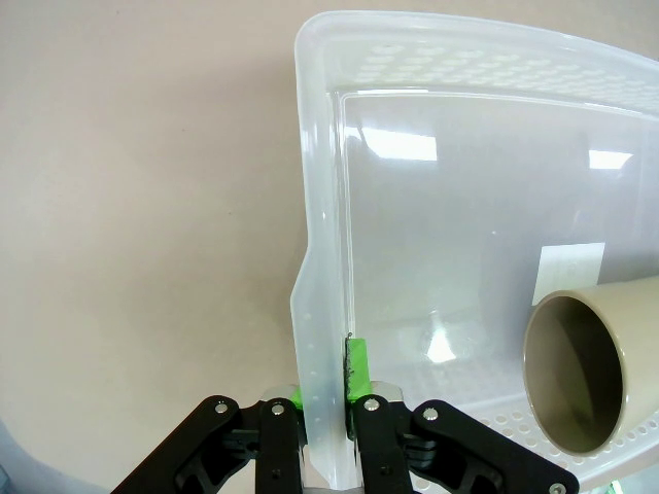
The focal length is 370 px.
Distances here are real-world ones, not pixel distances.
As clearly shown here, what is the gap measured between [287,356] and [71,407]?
0.239m

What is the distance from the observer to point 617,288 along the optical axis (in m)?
0.143

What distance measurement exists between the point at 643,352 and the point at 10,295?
17.01 inches

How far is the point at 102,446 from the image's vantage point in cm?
28.9

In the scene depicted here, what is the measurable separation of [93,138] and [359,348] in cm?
19.7

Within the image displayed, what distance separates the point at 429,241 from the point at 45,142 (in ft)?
0.835

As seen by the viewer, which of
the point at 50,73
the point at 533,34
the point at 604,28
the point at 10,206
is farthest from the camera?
the point at 10,206

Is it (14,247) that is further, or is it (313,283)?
(14,247)

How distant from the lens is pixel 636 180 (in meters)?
0.175

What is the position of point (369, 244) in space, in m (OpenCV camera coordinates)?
(0.021, -0.004, 0.198)

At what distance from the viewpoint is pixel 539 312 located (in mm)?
190

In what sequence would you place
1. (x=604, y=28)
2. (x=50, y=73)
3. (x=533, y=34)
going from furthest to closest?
1. (x=50, y=73)
2. (x=604, y=28)
3. (x=533, y=34)

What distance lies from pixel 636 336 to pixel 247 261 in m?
0.207

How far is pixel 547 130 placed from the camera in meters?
0.171

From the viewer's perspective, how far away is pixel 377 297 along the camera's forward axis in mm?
208

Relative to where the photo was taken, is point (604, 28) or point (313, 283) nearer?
point (313, 283)

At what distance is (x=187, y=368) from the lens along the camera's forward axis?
9.47 inches

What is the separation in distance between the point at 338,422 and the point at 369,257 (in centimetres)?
10.3

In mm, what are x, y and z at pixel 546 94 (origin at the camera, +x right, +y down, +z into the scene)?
(115, -84, 162)

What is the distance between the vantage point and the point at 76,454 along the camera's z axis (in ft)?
0.998

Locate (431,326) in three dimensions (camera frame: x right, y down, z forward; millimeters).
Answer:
(61, 44, 214)

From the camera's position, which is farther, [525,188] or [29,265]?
[29,265]

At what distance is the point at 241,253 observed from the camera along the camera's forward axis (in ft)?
0.684
